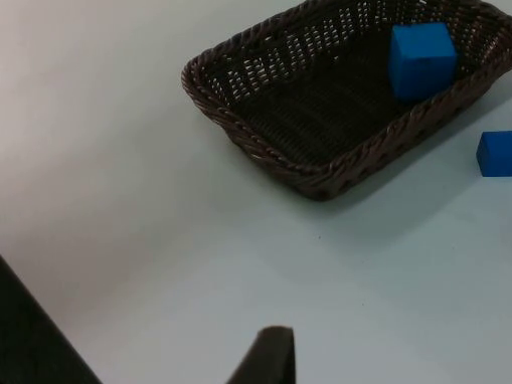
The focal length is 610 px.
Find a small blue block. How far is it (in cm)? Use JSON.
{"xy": [499, 154], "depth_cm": 52.2}
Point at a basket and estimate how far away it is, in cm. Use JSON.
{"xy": [296, 88], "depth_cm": 60.5}
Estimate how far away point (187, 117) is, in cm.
59.8
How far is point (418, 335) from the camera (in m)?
0.437
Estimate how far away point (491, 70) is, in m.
0.534
